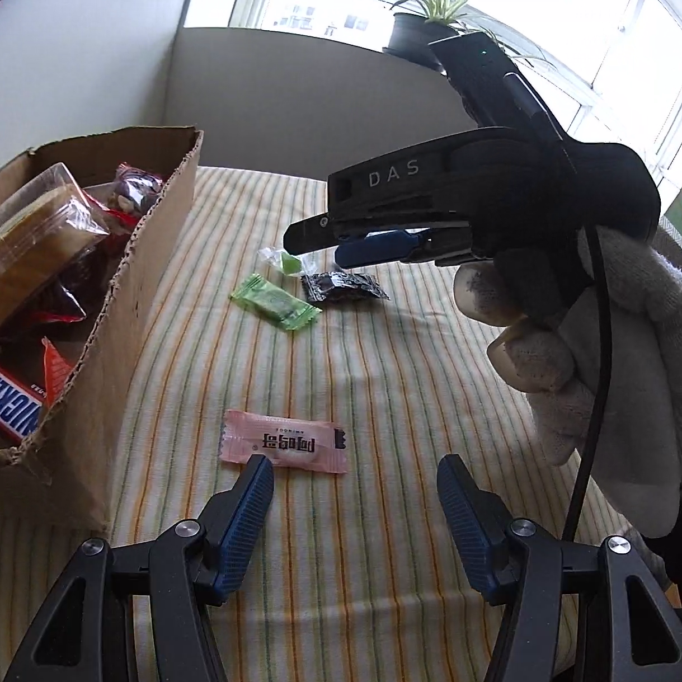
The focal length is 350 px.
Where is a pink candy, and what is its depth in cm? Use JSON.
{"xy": [283, 447], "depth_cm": 12.8}
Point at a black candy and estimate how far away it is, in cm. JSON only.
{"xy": [342, 287], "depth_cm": 19.6}
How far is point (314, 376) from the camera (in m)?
0.159
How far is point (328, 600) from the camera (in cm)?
9.9
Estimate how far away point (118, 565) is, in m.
0.061
